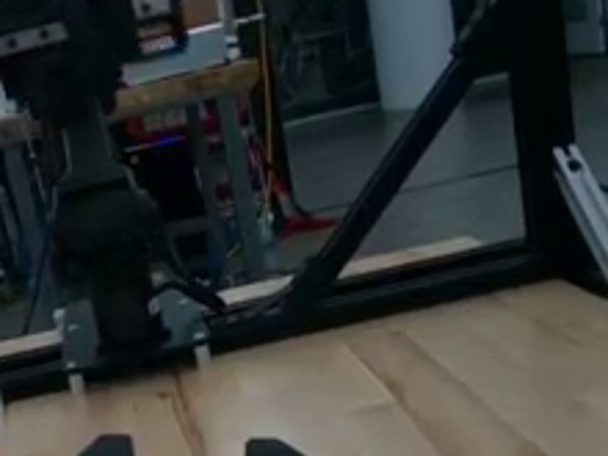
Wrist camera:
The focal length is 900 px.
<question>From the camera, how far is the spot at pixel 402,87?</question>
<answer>5.21 m</answer>
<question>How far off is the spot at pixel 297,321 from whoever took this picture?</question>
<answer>0.75 m</answer>
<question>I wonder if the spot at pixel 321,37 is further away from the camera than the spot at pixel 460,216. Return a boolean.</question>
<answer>true</answer>
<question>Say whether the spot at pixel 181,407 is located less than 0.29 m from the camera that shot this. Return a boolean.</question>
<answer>false</answer>
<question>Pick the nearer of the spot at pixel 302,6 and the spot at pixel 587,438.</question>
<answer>the spot at pixel 587,438</answer>
